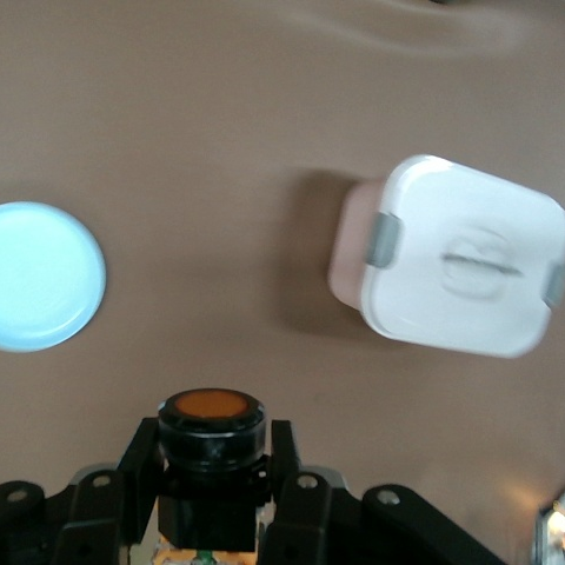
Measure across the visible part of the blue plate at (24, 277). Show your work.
True size ≈ 18.9 cm
Edge pixels: (21, 201), (21, 352)
Size in pixels = 352 − 201 = 151 px
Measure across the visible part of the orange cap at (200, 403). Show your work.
True size ≈ 2.6 cm
Edge pixels: (174, 403), (248, 403)
Size in pixels = 248 − 174 = 74 px
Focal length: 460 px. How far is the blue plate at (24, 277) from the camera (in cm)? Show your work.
Depth = focal length × true size ÷ size in pixels = 460 × 18.9 ÷ 151 = 57.6 cm
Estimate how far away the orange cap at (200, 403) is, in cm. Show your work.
Depth = focal length × true size ÷ size in pixels = 460 × 2.6 ÷ 74 = 16.2 cm
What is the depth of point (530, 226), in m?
0.643
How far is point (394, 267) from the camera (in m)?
0.575
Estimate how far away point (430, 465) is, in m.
0.858
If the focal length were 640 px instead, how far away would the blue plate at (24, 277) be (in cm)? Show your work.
Depth = focal length × true size ÷ size in pixels = 640 × 18.9 ÷ 151 = 80.1 cm
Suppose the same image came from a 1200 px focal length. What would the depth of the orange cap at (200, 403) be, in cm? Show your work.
Depth = focal length × true size ÷ size in pixels = 1200 × 2.6 ÷ 74 = 42.2 cm
